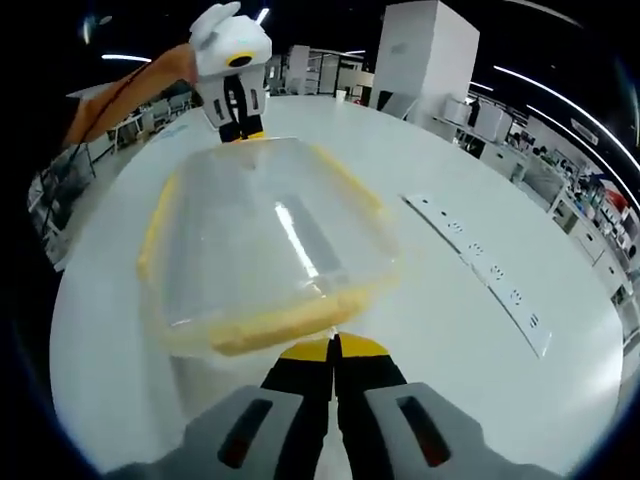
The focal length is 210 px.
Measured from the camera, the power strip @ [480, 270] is 8.2 in away.
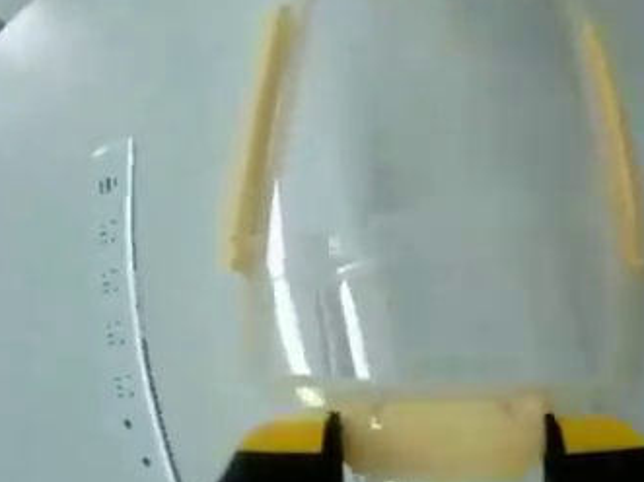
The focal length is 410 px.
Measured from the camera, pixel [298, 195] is 10.6 in away.
